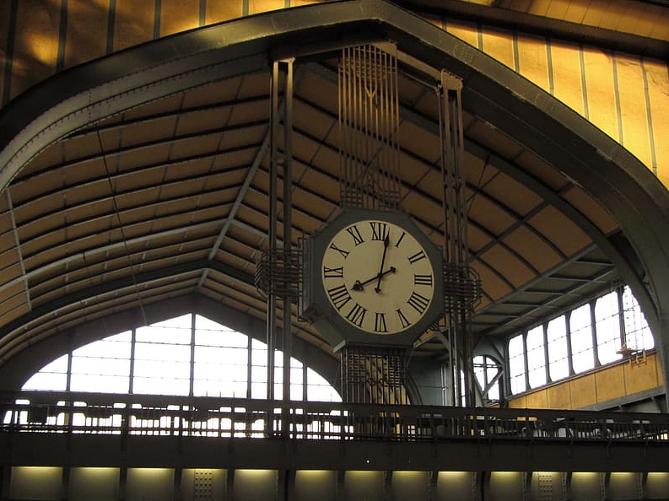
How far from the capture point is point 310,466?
16.5 metres

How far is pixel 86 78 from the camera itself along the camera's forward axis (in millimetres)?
18696

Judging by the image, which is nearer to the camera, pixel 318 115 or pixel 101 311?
pixel 318 115

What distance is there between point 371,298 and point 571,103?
8.64m

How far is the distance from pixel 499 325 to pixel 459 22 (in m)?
23.9

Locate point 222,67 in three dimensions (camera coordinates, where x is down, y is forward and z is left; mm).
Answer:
(-4382, 20971, 2692)

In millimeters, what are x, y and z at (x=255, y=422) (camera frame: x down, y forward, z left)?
(3470, 17772, 1603)

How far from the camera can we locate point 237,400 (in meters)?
16.5

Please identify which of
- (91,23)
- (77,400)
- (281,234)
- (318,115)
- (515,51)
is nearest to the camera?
(77,400)

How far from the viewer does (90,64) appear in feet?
61.6

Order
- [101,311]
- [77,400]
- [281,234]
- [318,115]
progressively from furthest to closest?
[101,311] → [281,234] → [318,115] → [77,400]

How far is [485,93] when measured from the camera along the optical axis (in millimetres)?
22461

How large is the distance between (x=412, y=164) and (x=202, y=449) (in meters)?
17.2

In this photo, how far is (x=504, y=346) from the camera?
4532 cm

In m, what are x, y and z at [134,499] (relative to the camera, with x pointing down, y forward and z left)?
(4.63, 16.32, 3.71)

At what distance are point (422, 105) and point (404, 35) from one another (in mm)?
5879

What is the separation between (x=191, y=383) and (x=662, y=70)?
1210 inches

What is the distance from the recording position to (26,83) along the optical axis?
1821cm

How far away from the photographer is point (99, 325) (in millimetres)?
47063

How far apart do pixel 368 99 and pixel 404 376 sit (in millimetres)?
6802

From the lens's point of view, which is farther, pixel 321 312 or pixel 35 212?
pixel 35 212

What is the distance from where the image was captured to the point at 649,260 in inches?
923

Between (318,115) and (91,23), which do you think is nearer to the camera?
(91,23)
